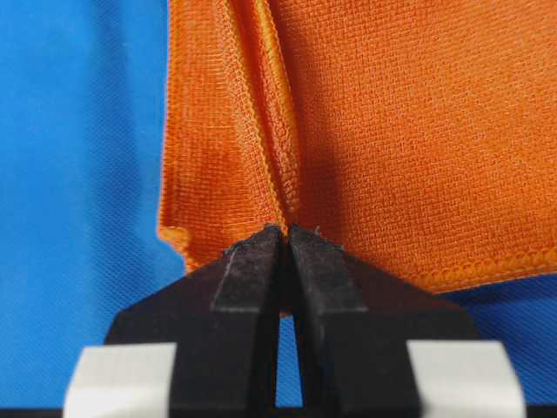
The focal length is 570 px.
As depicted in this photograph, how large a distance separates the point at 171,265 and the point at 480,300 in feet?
0.343

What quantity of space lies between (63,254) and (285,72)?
0.103 metres

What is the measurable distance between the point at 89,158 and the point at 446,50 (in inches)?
5.22

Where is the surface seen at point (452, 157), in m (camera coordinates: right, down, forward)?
(0.058, -0.019, 0.183)

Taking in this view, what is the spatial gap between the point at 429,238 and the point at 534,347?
4.5 cm

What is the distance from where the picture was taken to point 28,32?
22.1 cm

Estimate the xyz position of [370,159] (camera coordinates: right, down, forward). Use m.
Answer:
(0.031, -0.019, 0.186)

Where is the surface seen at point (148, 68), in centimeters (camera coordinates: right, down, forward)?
(-4.7, -5.5, 21.1)

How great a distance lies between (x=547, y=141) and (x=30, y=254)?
0.603ft

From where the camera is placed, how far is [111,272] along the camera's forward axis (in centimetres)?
20.2

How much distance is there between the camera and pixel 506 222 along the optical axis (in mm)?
177

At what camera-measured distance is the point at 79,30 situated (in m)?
0.218

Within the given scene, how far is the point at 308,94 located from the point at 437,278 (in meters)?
0.074

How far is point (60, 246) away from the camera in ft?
0.679

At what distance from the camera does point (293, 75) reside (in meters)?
0.193

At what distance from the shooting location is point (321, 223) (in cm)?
18.5

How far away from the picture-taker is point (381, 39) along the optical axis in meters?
0.191

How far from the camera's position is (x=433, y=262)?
17.8cm
